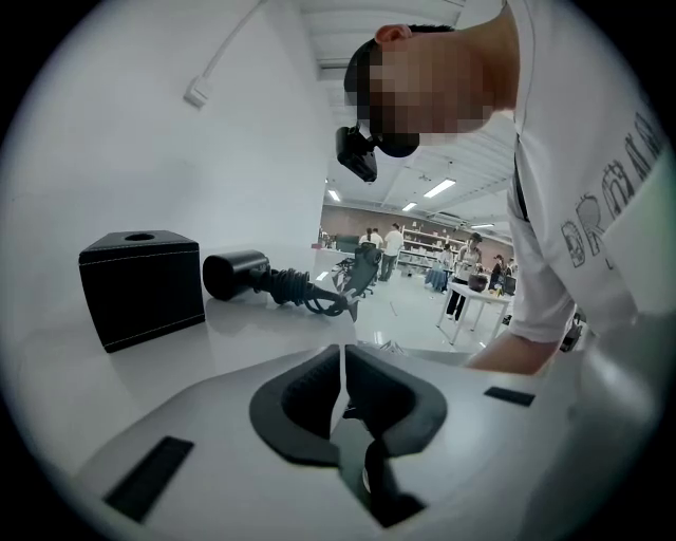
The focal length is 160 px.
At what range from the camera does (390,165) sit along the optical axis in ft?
9.484

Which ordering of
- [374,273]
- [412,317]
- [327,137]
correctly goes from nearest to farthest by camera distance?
[374,273]
[327,137]
[412,317]

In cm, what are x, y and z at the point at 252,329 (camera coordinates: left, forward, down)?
(10.5, 17.3, 7.5)

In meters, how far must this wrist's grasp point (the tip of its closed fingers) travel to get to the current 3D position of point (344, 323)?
0.118

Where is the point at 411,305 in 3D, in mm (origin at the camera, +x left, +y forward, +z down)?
(-1491, 3110, 798)

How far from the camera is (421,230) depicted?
4.503 m

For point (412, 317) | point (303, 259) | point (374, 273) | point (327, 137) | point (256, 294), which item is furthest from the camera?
point (412, 317)

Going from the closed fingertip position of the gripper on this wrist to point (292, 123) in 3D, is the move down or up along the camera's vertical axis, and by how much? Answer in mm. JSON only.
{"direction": "up", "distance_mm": 1124}

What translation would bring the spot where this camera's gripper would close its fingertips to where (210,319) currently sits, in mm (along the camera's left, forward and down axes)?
(171, 55, 13)

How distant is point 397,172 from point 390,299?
2.835 m

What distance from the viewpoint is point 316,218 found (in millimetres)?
2059

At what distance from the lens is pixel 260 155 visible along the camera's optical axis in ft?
2.405

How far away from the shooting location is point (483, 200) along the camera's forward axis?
10.513 ft

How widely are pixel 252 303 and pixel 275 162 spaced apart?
3.401ft

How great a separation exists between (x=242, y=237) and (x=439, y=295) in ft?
15.240

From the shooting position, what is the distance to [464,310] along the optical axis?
1.858 metres

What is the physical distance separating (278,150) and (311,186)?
2.503 feet

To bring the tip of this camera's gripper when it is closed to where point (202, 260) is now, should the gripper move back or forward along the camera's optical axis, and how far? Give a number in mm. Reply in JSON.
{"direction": "forward", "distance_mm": 286}

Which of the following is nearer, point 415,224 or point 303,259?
point 303,259

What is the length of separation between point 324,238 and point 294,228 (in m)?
2.897

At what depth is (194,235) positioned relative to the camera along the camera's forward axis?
48.1 cm

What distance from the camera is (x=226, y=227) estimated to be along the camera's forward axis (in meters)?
0.642

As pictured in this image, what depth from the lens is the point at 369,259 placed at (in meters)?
1.670

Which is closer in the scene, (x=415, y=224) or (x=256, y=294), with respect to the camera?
(x=256, y=294)

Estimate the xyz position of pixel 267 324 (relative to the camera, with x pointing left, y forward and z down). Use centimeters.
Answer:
(9.3, 18.9, 7.4)

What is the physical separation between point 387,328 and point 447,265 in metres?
3.345

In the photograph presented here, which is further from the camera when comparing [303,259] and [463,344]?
[463,344]
